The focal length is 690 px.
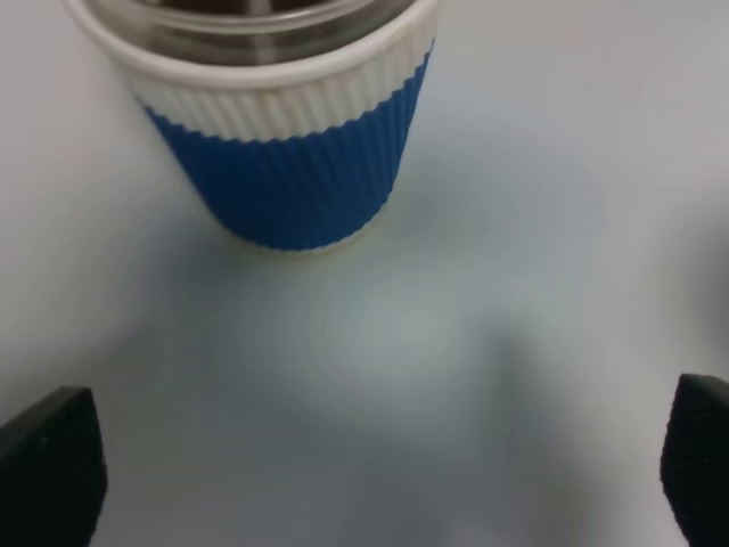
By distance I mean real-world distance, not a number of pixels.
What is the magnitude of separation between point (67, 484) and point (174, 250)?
90 millimetres

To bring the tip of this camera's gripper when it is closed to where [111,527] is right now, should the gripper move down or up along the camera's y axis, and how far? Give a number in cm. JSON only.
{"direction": "down", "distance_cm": 2.7}

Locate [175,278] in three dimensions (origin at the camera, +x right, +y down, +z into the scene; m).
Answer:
(-0.051, 0.001, 0.187)

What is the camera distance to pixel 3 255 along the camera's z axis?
0.189m

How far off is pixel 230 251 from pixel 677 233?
4.87 inches

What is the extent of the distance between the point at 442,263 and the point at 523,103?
2.52 inches

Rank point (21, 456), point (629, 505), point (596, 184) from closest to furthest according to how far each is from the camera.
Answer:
point (21, 456)
point (629, 505)
point (596, 184)

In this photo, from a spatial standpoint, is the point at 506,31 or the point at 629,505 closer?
the point at 629,505

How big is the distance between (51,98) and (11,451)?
14.9 centimetres

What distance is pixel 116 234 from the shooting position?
7.61 inches

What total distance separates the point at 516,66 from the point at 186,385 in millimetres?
141

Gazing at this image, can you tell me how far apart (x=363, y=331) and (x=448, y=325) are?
2.2cm

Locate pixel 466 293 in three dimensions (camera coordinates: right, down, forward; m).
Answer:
(0.026, 0.005, 0.184)

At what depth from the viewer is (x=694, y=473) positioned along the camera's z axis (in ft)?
0.358

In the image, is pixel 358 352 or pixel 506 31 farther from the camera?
pixel 506 31

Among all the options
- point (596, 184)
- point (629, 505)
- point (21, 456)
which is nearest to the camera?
point (21, 456)

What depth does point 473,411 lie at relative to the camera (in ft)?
0.558

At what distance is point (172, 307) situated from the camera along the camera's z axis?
0.183m

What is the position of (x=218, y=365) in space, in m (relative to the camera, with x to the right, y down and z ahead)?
(-0.038, 0.023, 0.176)

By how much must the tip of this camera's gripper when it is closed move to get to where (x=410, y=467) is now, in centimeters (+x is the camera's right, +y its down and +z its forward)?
(0.8, 1.6, 4.5)

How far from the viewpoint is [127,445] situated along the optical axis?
166mm

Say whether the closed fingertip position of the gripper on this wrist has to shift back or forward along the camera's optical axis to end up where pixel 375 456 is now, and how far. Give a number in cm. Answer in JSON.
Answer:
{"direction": "forward", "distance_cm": 4.6}

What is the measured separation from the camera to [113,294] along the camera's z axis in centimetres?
18.5

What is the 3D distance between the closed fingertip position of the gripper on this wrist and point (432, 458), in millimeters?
50

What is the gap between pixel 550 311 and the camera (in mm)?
182

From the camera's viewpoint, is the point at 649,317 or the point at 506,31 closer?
the point at 649,317

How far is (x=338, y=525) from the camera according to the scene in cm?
15.9
